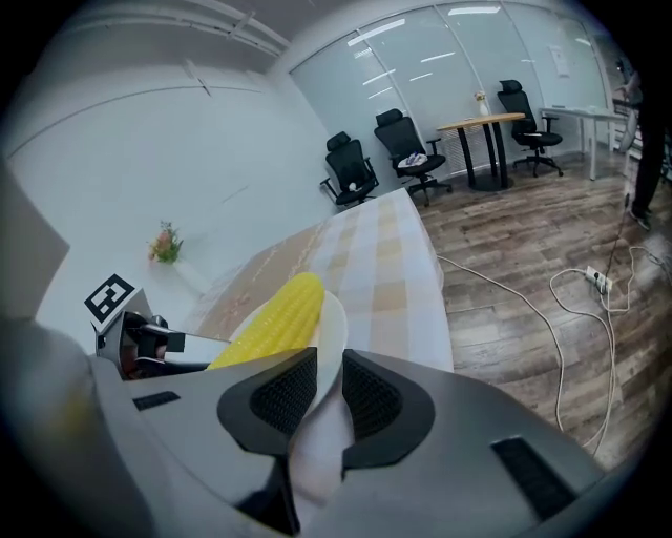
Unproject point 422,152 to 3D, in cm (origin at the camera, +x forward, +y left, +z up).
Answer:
(154.8, -109.5, 143.7)

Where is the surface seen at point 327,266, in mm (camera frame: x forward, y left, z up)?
(225, 9, 5)

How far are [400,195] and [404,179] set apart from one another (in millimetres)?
2181

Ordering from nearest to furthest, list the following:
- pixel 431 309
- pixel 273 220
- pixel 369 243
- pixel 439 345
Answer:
1. pixel 439 345
2. pixel 431 309
3. pixel 369 243
4. pixel 273 220

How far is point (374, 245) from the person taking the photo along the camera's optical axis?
0.202 metres

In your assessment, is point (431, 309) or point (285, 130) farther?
point (285, 130)

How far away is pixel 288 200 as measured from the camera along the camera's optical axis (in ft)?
4.369

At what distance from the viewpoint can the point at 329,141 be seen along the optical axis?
1810 mm

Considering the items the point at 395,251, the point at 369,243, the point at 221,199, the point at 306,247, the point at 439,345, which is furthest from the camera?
the point at 221,199

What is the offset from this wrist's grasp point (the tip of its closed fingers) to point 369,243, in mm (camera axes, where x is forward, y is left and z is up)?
(105, -55, 89)

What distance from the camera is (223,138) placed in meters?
0.836

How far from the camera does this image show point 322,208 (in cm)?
179.8

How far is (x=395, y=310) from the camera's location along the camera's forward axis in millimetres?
121

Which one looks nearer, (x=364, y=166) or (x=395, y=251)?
(x=395, y=251)

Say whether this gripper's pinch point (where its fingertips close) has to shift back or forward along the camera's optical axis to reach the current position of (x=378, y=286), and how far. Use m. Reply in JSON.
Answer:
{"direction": "forward", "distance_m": 0.042}

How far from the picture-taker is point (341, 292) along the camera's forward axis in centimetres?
16.9

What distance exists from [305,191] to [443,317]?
1.740 m

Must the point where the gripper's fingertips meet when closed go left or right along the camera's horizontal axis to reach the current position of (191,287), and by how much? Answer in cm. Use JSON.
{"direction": "left", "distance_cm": 68.1}

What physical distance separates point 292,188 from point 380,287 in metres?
1.559

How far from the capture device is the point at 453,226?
3.808ft

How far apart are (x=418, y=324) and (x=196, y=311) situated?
2.423 ft

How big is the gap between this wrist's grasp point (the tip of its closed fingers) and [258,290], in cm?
23.8

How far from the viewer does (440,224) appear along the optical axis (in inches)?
49.71

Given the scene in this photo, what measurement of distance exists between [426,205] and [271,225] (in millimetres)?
1636

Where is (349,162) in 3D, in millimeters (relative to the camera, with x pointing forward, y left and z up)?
(1858, -205, 1412)

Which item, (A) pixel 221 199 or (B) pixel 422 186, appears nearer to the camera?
(A) pixel 221 199

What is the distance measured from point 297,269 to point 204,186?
38.33 inches
